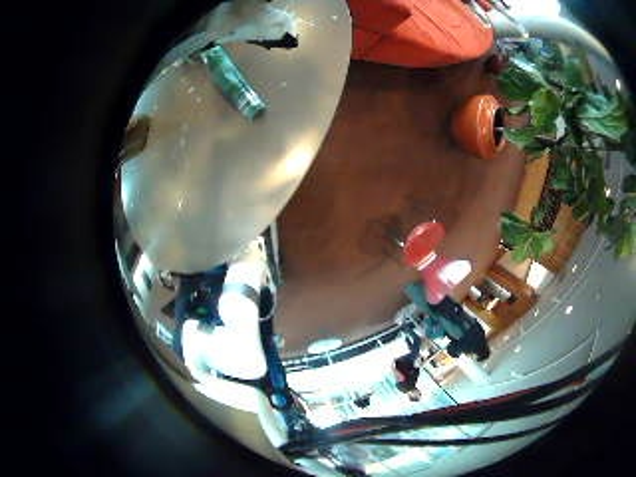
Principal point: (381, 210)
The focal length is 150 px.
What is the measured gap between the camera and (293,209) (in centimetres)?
97.5

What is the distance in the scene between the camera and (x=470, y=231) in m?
2.736

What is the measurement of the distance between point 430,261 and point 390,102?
139.9 centimetres

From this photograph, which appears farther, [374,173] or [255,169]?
[374,173]

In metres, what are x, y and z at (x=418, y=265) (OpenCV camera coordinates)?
(0.332, 0.502, 1.288)

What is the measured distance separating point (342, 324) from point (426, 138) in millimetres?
2681

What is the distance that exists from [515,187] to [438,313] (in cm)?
446.4

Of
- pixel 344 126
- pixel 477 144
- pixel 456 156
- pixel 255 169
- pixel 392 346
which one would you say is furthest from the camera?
pixel 392 346

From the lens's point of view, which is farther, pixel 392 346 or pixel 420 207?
pixel 392 346

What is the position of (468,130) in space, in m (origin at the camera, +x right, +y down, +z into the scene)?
(0.776, -0.721, 1.125)

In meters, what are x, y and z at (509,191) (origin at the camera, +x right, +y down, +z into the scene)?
(3.612, -0.520, 3.374)

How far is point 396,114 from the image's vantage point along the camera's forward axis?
107.8 cm

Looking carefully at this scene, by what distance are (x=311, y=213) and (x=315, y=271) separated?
1.939 feet

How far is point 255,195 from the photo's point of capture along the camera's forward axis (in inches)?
9.43

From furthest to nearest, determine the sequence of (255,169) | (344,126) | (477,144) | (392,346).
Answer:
(392,346) → (477,144) → (344,126) → (255,169)

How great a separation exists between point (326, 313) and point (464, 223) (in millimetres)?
2534

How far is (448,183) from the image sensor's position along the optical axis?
174.5 centimetres

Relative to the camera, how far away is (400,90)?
100.2 centimetres

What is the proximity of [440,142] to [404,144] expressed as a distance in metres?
0.476

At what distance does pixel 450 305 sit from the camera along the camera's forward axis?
1.821 m

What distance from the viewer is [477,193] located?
2.294 m

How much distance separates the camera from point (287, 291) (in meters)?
1.186

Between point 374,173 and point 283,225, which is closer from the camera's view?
point 283,225
